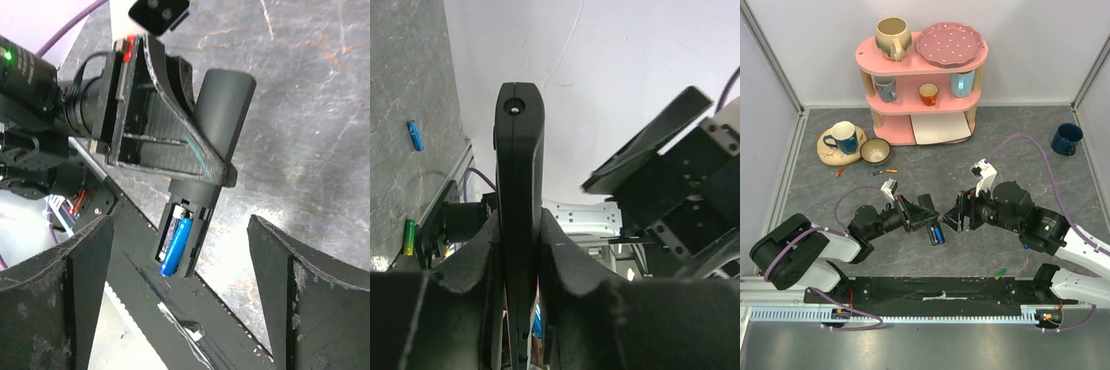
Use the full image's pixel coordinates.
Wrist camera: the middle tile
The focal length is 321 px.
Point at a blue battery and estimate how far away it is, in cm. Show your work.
Location: (415, 135)
Opposite edges: (411, 120), (420, 151)
Span in the image = sqrt((420 - 411)^2 + (151 - 120)^2) = 32 px
Real span ≈ 4.2 cm
Distance from the camera = focal length * real span / span in the image = 321 * 4.2 / 32 = 42.1 cm
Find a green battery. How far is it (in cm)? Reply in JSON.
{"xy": [410, 236], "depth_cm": 37.9}
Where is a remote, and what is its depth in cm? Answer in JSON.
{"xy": [520, 158], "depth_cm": 8.3}
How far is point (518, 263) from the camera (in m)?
0.107
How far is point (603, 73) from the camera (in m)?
0.705
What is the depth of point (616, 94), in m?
0.725
